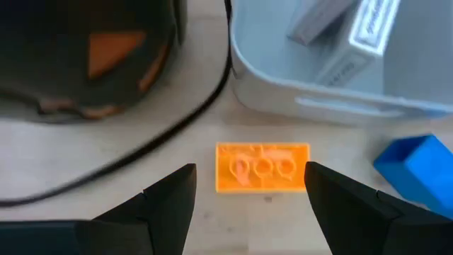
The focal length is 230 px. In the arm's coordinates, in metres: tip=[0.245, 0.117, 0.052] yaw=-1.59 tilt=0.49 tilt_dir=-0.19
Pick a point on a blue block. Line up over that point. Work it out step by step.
Blue block: pixel (417, 168)
Going straight down, the gripper lands at: (237, 167)
Offset right in the image ≈ 0.118 m
Offset up in the image ≈ -0.001 m
Image right, in the arm's axes = (cos(yaw), sin(yaw)) = (cos(-1.59), sin(-1.59)) = (-0.019, -1.000)
Image up, in the arm's axes = (-sin(yaw), cos(yaw)) = (1.000, -0.019)
Move = offset right × image right + offset up × image up = 0.118 × (-0.019, -1.000) + (-0.001) × (1.000, -0.019) = (-0.003, -0.118) m
Target = tip + move = (0.245, 0.117) + (-0.003, -0.118) = (0.242, -0.001) m
Distance to move = √((-0.003)² + (-0.118)²) = 0.118 m
Lined up before the move (within 0.02 m)? 0.118 ≥ 0.02, so no
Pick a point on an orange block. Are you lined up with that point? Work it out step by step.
Orange block: pixel (262, 168)
Going straight down, the gripper lands at: (237, 167)
Offset right in the image ≈ 0.018 m
Offset up in the image ≈ -0.001 m
Image right, in the arm's axes = (cos(yaw), sin(yaw)) = (cos(-1.59), sin(-1.59)) = (-0.019, -1.000)
Image up, in the arm's axes = (-sin(yaw), cos(yaw)) = (1.000, -0.019)
Move = offset right × image right + offset up × image up = 0.018 × (-0.019, -1.000) + (-0.001) × (1.000, -0.019) = (-0.001, -0.018) m
Target = tip + move = (0.245, 0.117) + (-0.001, -0.018) = (0.244, 0.099) m
Distance to move = √((-0.001)² + (-0.018)²) = 0.018 m
Lined up (within 0.02 m)? 0.018 < 0.02, so yes
